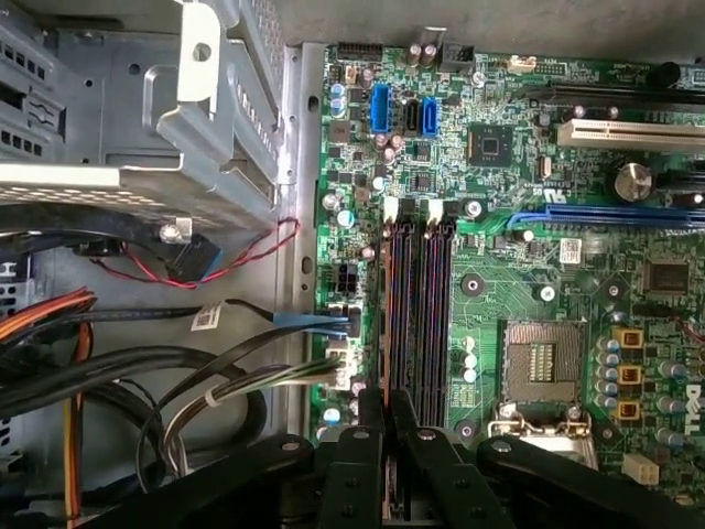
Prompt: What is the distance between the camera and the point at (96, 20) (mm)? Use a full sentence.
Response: From where the picture was taken, the point at (96, 20) is about 216 mm away.

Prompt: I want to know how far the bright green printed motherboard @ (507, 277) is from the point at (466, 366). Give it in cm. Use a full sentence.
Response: A straight line from the bright green printed motherboard @ (507, 277) to the point at (466, 366) would be 5.0 cm long.

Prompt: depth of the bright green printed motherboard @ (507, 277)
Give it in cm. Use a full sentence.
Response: The bright green printed motherboard @ (507, 277) has a depth from the camera of 22.4 cm.

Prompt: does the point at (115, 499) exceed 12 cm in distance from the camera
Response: yes

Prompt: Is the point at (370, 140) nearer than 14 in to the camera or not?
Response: yes

